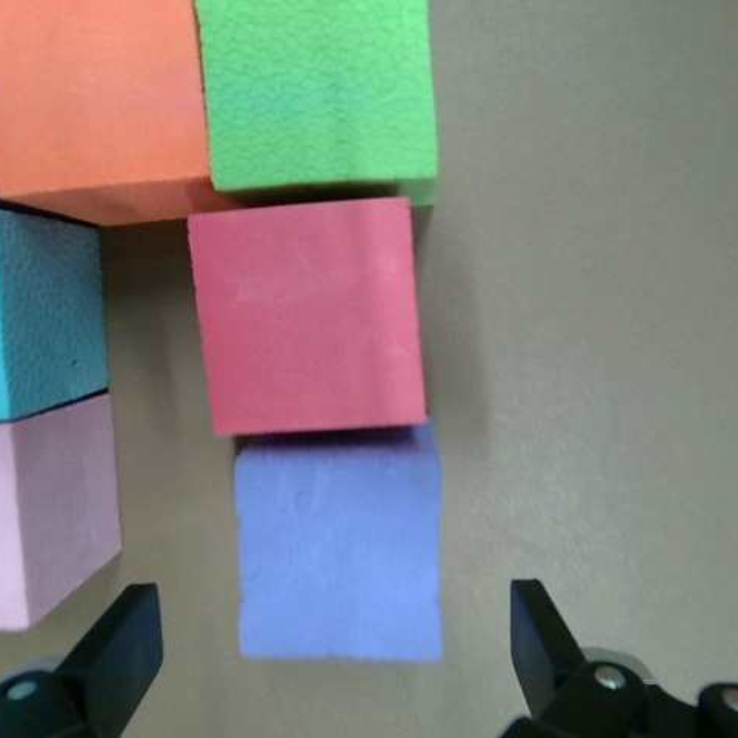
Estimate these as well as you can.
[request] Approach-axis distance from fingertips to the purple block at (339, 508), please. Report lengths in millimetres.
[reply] 5 millimetres
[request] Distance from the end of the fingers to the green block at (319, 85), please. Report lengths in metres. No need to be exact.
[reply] 0.13 metres
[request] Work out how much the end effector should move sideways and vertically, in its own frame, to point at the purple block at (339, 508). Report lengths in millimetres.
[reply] right by 1 millimetre, up by 21 millimetres
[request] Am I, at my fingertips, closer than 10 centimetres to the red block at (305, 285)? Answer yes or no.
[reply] yes
